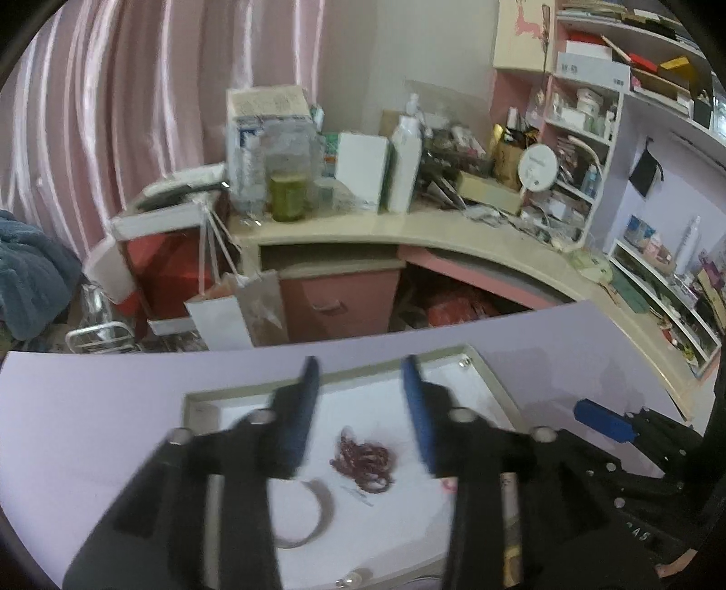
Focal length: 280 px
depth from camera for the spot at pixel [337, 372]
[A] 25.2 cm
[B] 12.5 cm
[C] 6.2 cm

[A]

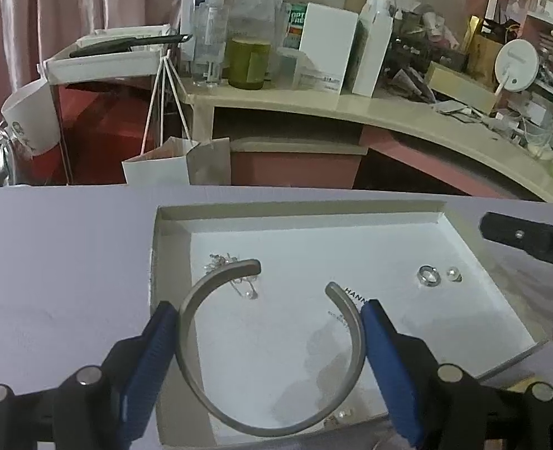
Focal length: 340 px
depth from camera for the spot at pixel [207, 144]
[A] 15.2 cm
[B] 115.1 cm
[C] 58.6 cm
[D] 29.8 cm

[C]

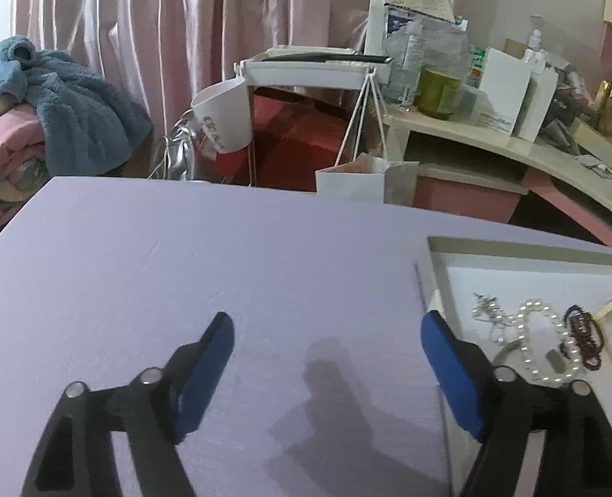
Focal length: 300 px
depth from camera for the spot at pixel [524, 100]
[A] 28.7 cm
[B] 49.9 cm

[B]

